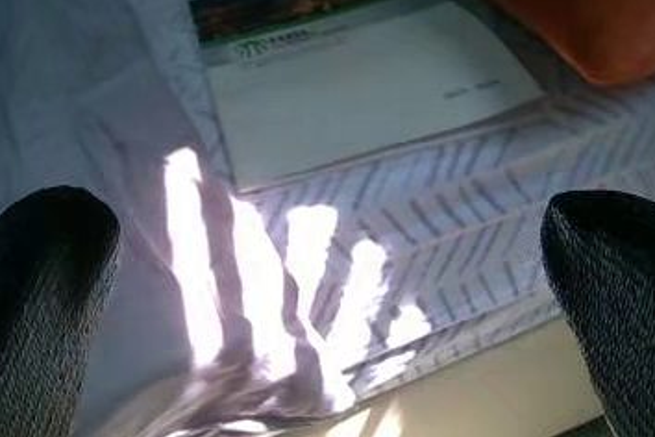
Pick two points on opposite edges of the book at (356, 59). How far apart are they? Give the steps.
Physical size ≈ 20.2 cm
Opposite edges: (214, 97), (484, 26)
Apparent size = √((484 − 214)² + (97 − 26)²) = 279 px
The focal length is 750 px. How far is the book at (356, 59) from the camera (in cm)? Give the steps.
Depth = focal length × physical size ÷ apparent size = 750 × 20.2 ÷ 279 = 54.3 cm
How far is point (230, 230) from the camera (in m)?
0.420
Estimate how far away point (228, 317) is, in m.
0.396
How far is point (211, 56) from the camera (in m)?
0.589
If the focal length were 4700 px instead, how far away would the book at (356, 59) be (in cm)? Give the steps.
Depth = focal length × physical size ÷ apparent size = 4700 × 20.2 ÷ 279 = 340.3 cm
